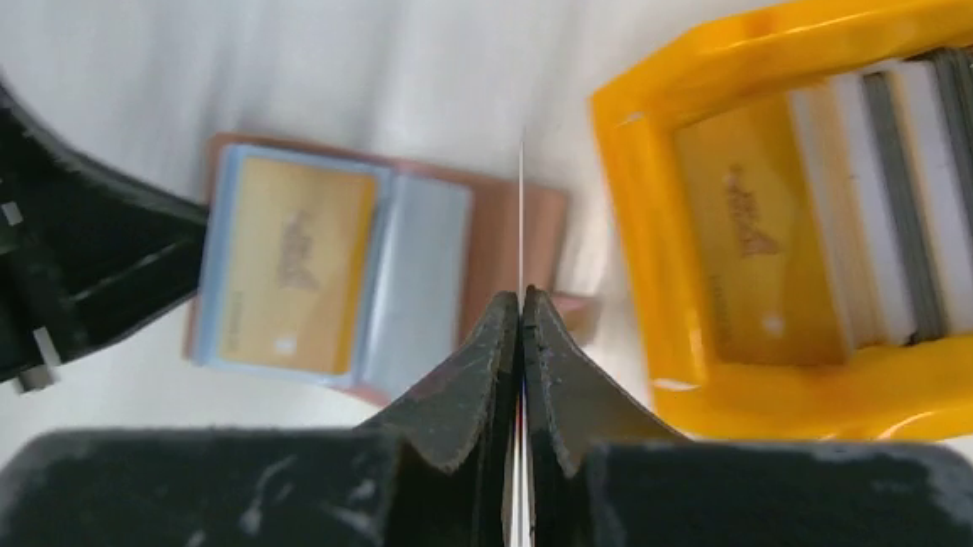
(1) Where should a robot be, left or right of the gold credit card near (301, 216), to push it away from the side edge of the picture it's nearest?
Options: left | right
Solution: left
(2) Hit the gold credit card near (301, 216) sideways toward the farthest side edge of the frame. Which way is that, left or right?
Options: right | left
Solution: right
